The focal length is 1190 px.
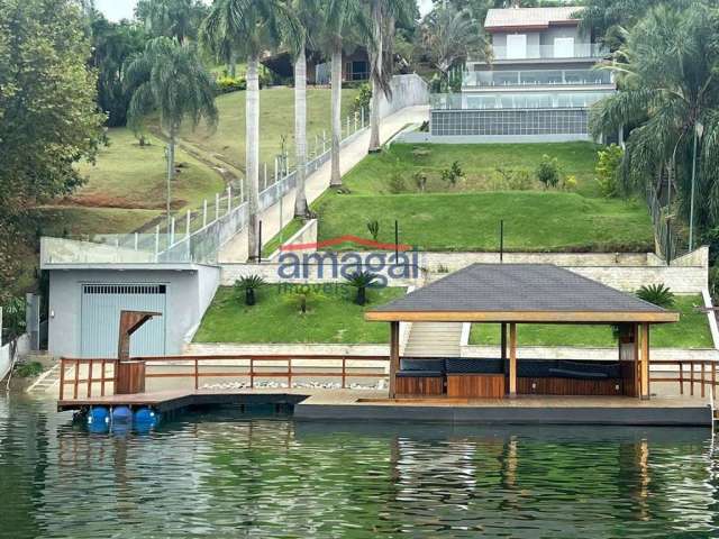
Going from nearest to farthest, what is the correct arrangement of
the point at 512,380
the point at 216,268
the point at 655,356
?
the point at 512,380
the point at 655,356
the point at 216,268

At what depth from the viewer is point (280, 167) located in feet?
260

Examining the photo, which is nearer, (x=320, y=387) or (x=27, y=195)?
(x=320, y=387)

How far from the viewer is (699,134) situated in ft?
173

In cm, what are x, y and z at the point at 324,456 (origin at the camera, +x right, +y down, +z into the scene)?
(-76, 402, 2561)

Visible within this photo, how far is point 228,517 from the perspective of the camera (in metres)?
18.8

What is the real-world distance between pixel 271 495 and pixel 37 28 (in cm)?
3737

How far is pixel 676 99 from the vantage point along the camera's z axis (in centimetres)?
5375

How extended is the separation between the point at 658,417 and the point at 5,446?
53.3ft

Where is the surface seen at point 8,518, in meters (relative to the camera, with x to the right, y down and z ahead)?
(-5.50, 3.90, 18.70)

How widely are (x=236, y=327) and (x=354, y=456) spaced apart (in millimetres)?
24167

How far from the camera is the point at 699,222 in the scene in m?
55.8

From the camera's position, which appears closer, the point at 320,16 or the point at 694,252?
the point at 694,252

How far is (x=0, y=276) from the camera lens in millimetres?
47656

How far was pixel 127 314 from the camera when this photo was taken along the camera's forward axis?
115 feet

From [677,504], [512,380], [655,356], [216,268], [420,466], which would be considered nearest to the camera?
[677,504]

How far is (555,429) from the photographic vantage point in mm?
30547

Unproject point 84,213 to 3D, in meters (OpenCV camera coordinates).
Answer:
(-15.11, -3.06, 65.62)

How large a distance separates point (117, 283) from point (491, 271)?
20485 mm

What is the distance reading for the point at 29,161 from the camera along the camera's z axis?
52188mm

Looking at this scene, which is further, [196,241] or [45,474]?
[196,241]

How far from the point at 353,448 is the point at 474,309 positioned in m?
6.90

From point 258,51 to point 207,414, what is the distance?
80.8ft
